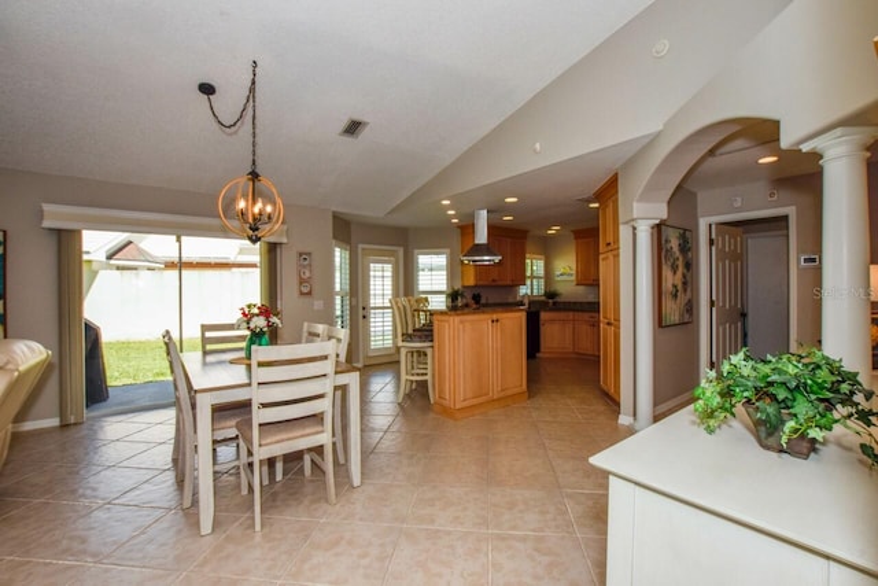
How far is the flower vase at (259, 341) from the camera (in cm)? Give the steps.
Edge pixels: (244, 351), (268, 334)
True size: about 21.7 cm
Apparent size = sqrt((268 - 244)^2 + (351 - 334)^2) = 29 px
Focal length: about 380 px
Depth = focal length * true size / apparent size = 380 * 21.7 / 29 = 284.3 cm
